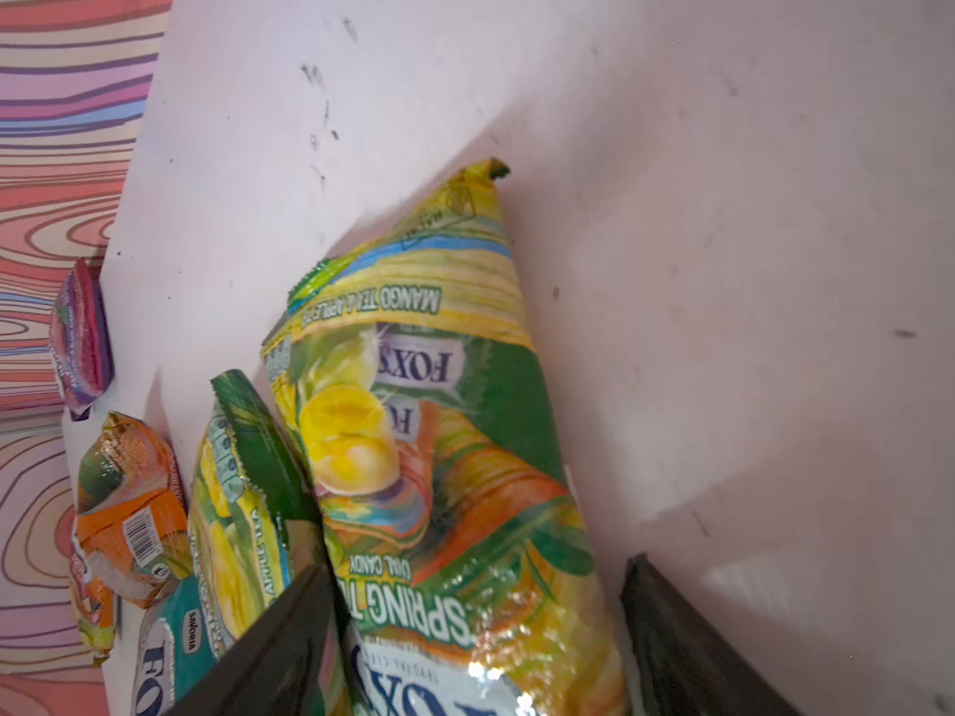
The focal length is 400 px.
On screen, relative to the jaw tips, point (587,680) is lower.
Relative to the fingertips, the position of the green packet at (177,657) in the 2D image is lower.
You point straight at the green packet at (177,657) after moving 18cm to the left and 19cm down.
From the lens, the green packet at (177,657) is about 26cm away.
